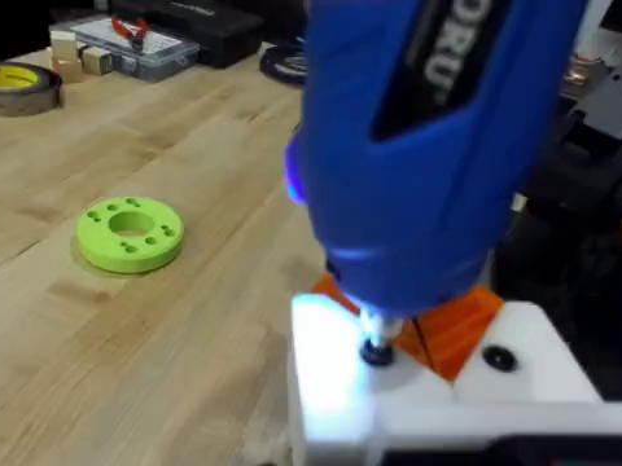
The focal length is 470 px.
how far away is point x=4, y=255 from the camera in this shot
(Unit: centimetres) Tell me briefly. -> Approximately 36.1 cm.
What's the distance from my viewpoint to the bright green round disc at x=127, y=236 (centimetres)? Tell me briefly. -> 40.7 cm.
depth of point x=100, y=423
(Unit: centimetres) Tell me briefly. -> Roughly 27.4 cm from the viewpoint.
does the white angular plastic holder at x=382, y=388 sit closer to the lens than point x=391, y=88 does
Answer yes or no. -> No
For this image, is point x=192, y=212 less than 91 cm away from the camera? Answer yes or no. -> Yes
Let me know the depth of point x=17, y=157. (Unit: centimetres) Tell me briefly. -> Around 46.9 cm.
